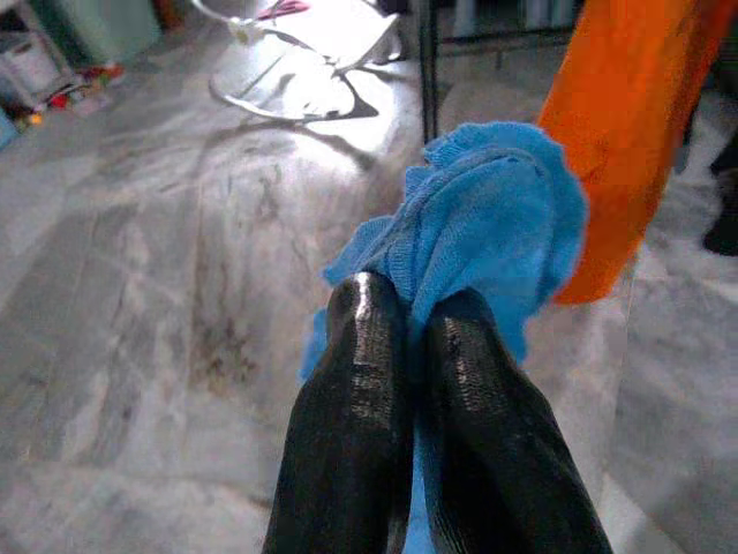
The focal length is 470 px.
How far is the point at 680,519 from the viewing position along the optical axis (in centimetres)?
67.0

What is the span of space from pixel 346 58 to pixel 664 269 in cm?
95.0

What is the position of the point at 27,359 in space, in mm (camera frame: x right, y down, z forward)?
(-703, 169, 948)

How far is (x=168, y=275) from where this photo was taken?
1049 mm

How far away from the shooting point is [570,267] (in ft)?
0.350

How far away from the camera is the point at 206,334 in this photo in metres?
0.942

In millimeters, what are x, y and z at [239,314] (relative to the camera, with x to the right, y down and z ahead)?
(-274, 78, 964)

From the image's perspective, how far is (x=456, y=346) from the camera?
6.9 centimetres

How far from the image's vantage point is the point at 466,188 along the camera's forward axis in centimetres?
8.5

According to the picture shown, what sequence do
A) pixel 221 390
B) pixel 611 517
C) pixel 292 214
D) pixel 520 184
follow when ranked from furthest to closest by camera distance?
pixel 292 214, pixel 221 390, pixel 611 517, pixel 520 184

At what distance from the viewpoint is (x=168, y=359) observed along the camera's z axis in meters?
0.915

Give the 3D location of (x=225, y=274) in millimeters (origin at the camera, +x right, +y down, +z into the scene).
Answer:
(-325, -5, 1036)

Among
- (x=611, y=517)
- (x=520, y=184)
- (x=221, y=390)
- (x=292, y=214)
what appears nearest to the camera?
(x=520, y=184)

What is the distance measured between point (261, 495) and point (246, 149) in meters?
0.935

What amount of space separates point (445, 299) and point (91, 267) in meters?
1.213

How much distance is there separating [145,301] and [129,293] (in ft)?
0.175

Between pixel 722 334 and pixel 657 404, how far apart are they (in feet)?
0.659

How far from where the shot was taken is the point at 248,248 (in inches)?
42.43

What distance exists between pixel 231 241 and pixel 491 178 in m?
1.076

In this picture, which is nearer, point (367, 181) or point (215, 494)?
point (215, 494)

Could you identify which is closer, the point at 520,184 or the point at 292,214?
the point at 520,184

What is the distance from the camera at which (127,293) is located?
103.0 centimetres

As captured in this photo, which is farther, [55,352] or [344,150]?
[344,150]
